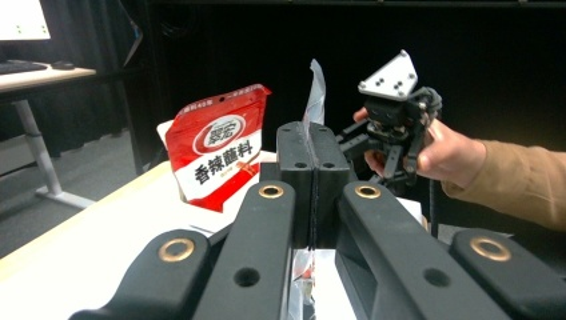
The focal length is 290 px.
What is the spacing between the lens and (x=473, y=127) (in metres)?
0.875

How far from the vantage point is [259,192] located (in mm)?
78

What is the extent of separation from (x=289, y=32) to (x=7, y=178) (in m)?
2.054

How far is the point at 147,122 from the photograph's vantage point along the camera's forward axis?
148.4 cm

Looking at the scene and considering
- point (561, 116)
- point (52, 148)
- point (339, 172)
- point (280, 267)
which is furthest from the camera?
point (52, 148)

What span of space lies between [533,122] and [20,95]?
163.7 centimetres

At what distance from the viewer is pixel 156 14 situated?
1.206 m

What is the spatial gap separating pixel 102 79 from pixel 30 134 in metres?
0.596

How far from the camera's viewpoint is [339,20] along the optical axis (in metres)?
0.908

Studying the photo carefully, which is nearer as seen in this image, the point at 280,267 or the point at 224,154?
the point at 280,267

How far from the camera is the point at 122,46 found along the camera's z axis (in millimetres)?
2368

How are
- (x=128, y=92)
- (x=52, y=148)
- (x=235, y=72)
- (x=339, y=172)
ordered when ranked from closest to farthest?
(x=339, y=172)
(x=235, y=72)
(x=128, y=92)
(x=52, y=148)

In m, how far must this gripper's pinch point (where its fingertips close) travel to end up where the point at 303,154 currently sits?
0.012

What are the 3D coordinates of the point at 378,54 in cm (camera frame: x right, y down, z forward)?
(29.7, -33.1, 89.9)

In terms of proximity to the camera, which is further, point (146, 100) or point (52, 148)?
point (52, 148)

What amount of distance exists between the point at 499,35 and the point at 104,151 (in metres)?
2.483

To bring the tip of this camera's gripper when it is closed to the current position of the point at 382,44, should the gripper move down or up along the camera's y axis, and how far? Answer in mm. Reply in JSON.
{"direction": "up", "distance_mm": 351}

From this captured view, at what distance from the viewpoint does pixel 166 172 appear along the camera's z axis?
65.7 centimetres

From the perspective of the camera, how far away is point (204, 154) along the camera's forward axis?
41.6 centimetres

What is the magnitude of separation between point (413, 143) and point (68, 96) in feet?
8.263

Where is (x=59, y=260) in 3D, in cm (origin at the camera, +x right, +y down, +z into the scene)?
(-30.9, 13.9, 39.6)

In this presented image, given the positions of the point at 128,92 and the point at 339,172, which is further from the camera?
the point at 128,92

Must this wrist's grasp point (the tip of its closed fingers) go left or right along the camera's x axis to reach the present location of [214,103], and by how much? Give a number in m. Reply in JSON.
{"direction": "left", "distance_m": 0.091}

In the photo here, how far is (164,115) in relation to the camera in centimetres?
138.3

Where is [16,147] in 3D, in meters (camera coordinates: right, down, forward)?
(-1.365, -0.066, 1.473)

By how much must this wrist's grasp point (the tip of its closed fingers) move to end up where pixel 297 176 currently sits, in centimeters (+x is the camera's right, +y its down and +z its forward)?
(-0.1, 1.0, -2.1)

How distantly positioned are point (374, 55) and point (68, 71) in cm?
129.5
